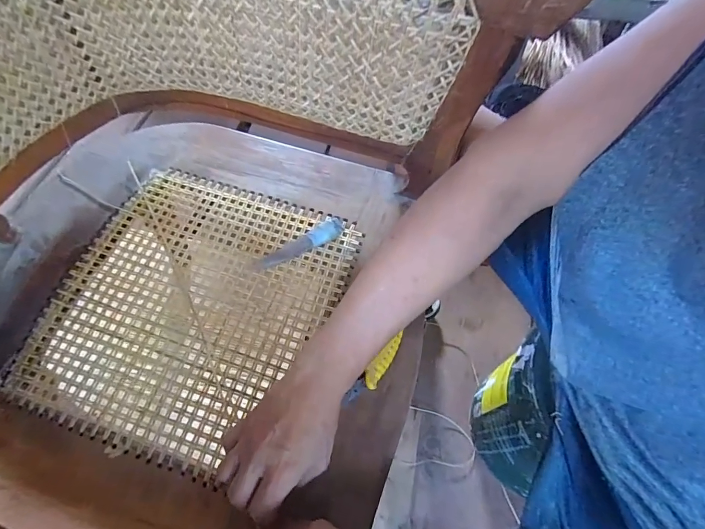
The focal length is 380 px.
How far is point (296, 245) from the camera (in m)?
0.48
